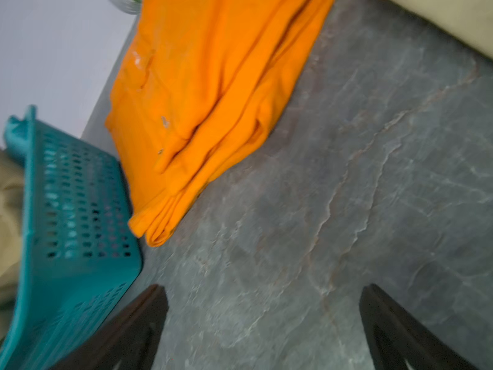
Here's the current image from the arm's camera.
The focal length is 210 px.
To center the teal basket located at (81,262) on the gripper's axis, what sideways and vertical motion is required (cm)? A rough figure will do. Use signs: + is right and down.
-17, 6

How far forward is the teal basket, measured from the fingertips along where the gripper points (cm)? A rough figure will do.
8

